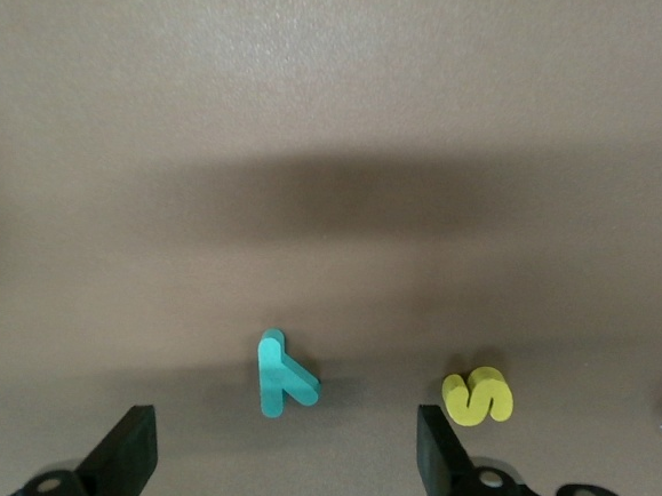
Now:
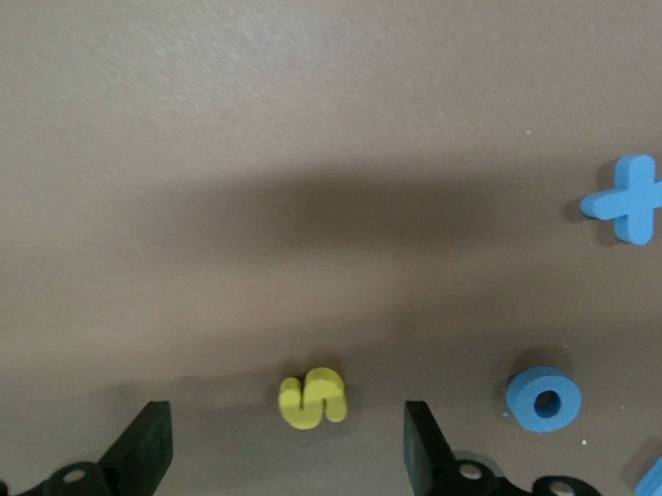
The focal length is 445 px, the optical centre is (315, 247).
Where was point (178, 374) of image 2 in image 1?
[345, 364]
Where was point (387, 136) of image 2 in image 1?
[599, 142]
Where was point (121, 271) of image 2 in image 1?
[305, 259]
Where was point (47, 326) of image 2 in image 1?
[221, 308]
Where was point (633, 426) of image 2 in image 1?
out of view
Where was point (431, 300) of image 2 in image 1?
[612, 309]
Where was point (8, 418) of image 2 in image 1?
[170, 394]
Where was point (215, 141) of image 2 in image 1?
[423, 135]
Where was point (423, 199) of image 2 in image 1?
[624, 208]
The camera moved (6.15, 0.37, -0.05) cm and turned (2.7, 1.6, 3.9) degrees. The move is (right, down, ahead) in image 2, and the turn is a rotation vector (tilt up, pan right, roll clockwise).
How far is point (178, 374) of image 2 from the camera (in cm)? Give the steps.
Match in image 1: (345, 364)
Lens distortion: small
Without the rotation = (345, 364) rotated by (-2.7, -1.6, -3.9) degrees = (342, 385)
Disparity in x = 342 - 178 = 164 px
Pixels from centre = 342 - 315 = 27 px
Depth = (focal length · move right - pixels from centre · move ahead) / disparity = (445 · 6.15 - 27 · (-0.05)) / 164 = (2736.75 - (-1.35)) / 164 = 2738.1 / 164 = 16.7 cm
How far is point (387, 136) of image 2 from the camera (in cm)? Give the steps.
Match in image 1: (599, 142)
Lens distortion: small
Without the rotation = (599, 142) rotated by (-2.7, -1.6, -3.9) degrees = (572, 147)
Disparity in x = 572 - 387 = 185 px
Pixels from centre = 572 - 315 = 257 px
Depth = (focal length · move right - pixels from centre · move ahead) / disparity = (445 · 6.15 - 257 · (-0.05)) / 185 = (2736.75 - (-12.85)) / 185 = 2749.6 / 185 = 14.9 cm
